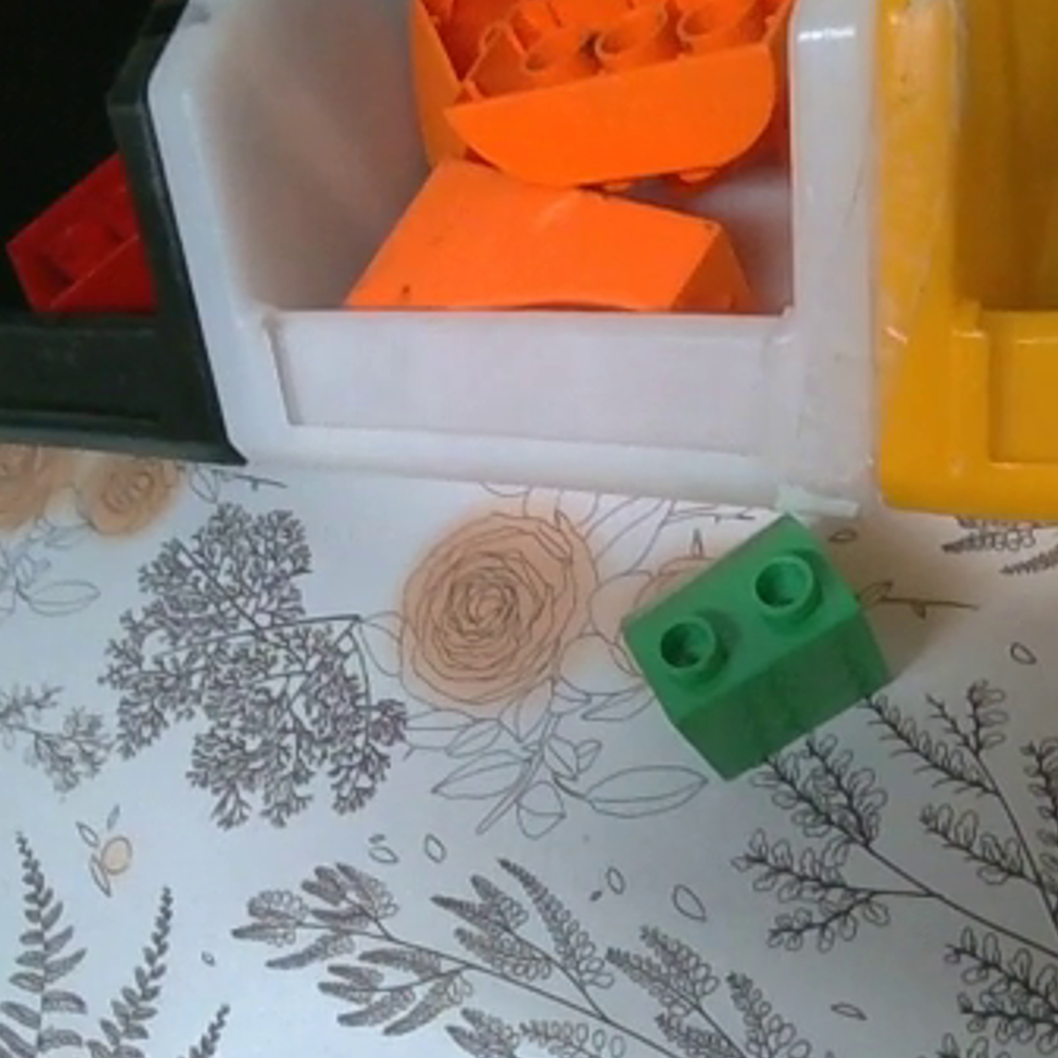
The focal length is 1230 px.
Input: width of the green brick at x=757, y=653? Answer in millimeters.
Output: Around 31 millimeters, I'd say.
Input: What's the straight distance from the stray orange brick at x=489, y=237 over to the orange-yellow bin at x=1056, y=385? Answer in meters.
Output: roughly 0.105 meters
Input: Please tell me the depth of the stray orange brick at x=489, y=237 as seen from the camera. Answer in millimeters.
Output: Approximately 221 millimeters.
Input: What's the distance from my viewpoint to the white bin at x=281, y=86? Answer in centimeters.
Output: Close to 22.1 centimeters.
